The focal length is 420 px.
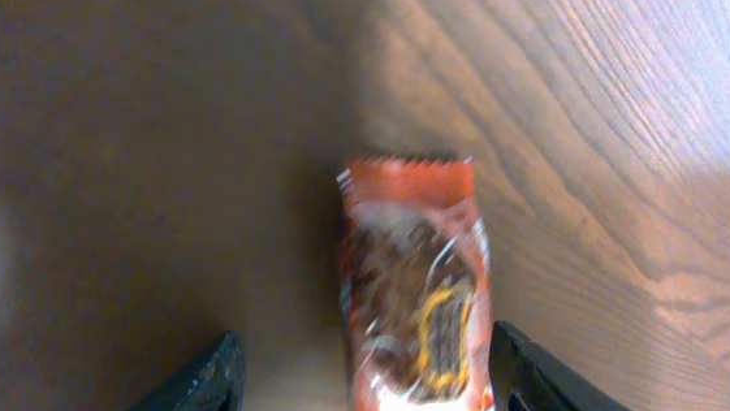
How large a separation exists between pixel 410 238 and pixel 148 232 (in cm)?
5.8

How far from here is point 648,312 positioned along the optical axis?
0.241 m

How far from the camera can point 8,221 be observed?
0.240 feet

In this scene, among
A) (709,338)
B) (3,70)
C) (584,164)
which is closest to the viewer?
(3,70)

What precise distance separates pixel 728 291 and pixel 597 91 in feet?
0.815

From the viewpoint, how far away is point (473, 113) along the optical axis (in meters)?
0.145

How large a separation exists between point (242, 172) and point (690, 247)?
30.1 cm

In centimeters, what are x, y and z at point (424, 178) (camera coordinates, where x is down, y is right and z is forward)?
(-0.7, 1.5, 10.9)

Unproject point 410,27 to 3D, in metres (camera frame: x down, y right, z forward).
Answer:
(-0.053, 0.014, 0.127)

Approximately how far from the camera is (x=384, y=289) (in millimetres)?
99

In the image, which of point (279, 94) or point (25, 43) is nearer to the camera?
point (25, 43)

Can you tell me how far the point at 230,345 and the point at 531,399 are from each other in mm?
58

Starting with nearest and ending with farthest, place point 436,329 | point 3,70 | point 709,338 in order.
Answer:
1. point 3,70
2. point 436,329
3. point 709,338

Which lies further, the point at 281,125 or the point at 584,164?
the point at 584,164

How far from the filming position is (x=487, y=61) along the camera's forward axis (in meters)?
0.149

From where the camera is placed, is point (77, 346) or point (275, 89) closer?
point (77, 346)

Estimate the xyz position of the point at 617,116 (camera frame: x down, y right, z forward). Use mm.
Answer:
(-44, 124, 208)

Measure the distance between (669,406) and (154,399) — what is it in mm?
316

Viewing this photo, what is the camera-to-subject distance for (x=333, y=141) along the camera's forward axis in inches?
4.44

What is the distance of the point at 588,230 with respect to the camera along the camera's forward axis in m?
0.196

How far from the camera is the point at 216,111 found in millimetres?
94

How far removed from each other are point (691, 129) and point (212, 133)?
298 millimetres

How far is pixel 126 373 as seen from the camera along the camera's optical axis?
0.279 feet
